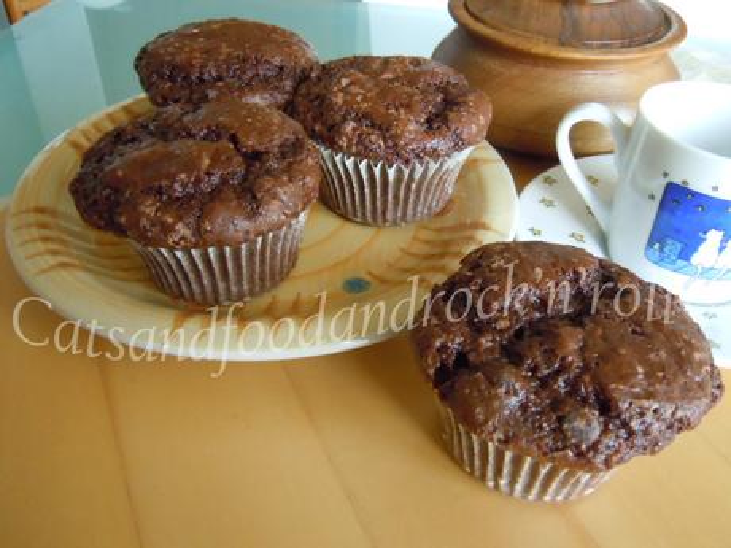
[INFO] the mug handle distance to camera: 38.2 centimetres.
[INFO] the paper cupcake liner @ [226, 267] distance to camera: 35.6 centimetres.
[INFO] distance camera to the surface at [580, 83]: 39.7 centimetres.
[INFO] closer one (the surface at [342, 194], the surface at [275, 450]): The surface at [275, 450].
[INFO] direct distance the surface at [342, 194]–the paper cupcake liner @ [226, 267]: 6.8 centimetres.
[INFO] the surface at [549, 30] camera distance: 39.2 centimetres.
